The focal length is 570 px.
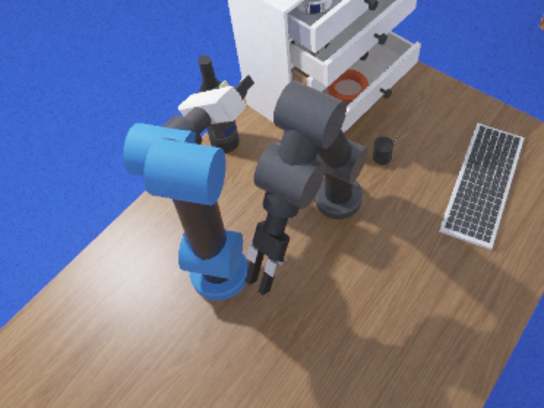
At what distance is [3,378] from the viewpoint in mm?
1260

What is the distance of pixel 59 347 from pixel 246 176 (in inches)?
22.58

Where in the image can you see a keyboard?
(483, 186)

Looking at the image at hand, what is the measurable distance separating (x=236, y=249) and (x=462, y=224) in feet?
1.797

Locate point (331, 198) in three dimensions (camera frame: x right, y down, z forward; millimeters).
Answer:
(143, -14, 1352)

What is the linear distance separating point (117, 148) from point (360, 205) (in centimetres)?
156.0

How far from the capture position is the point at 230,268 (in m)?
1.192

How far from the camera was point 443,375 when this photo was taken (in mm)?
1170

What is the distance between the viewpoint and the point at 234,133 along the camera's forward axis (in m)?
1.476

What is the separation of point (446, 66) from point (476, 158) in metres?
1.477

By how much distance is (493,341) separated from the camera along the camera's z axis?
1.195 metres

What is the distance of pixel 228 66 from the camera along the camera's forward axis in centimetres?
284.8

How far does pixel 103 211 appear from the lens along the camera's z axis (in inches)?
97.07

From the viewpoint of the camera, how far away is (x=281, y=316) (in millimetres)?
1270

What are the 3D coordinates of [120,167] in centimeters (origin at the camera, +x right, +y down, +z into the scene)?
(-65.8, -16.2, 257.7)
